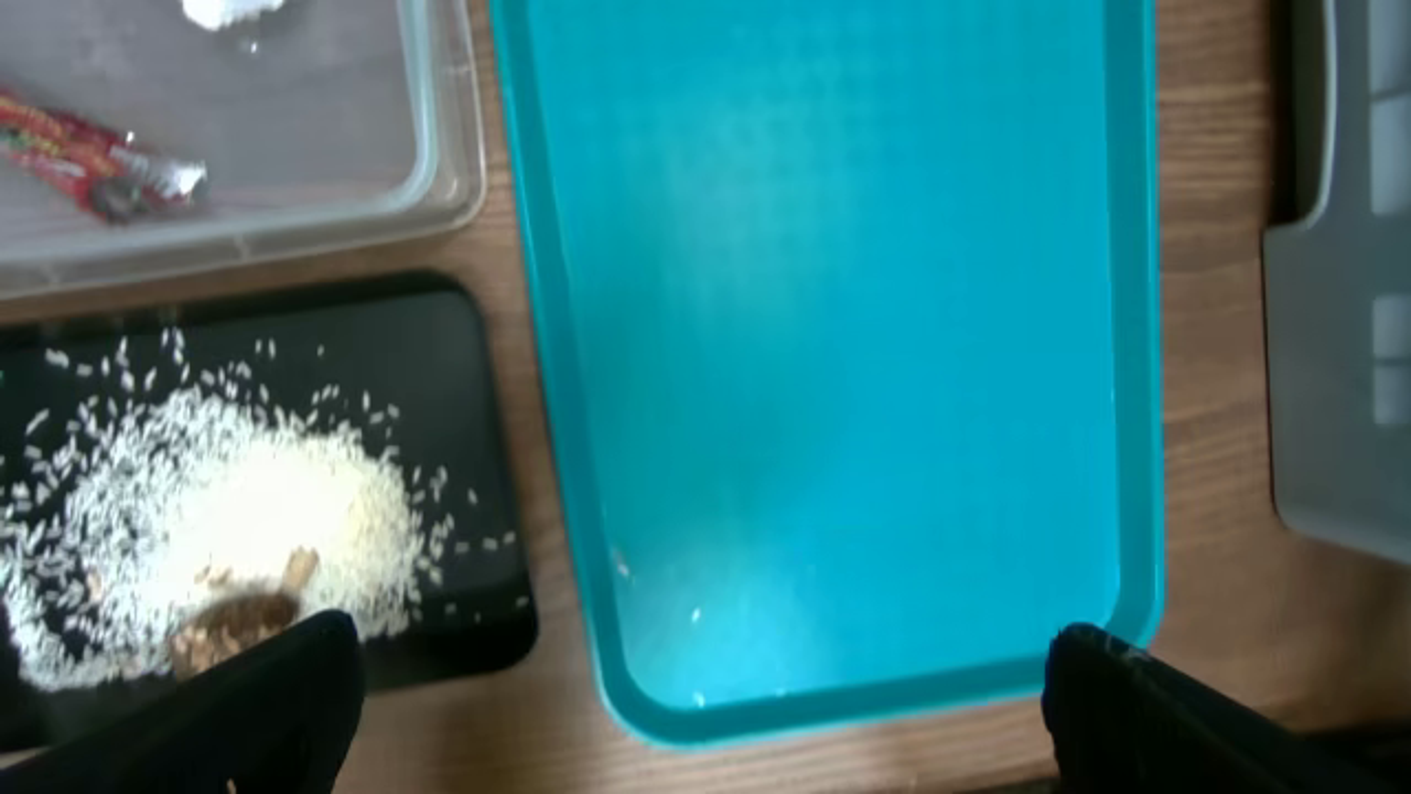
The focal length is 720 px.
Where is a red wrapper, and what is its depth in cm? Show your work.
Position in the image: (120, 179)
Edges: (77, 201), (106, 128)
Apparent size = sqrt((106 - 77)^2 + (201 - 128)^2) = 79 px
True size: about 3.6 cm
Depth = focal length * true size / apparent size = 720 * 3.6 / 79 = 32.8 cm
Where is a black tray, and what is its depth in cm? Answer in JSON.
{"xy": [393, 327], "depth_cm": 33.6}
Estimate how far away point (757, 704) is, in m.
0.379
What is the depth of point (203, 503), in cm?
34.2
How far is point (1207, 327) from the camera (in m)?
0.373
